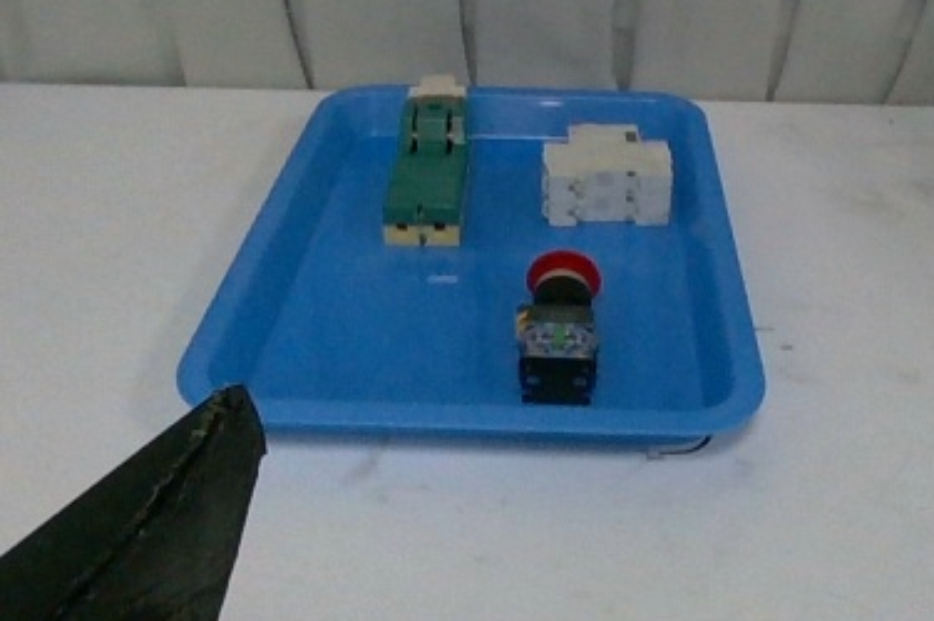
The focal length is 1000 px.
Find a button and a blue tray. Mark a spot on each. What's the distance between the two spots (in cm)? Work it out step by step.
Button: at (557, 321), depth ≈ 46.8 cm
Blue tray: at (336, 311), depth ≈ 52.2 cm
Offset in the image plane ≈ 11.6 cm
Depth offset = 52.2 - 46.8 = 5.4 cm
Distance = √(offset in the image plane² + depth offset²) = √(11.6² + 5.4²) = 12.8 cm
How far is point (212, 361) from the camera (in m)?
0.442
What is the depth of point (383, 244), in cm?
57.4
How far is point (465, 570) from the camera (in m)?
0.387
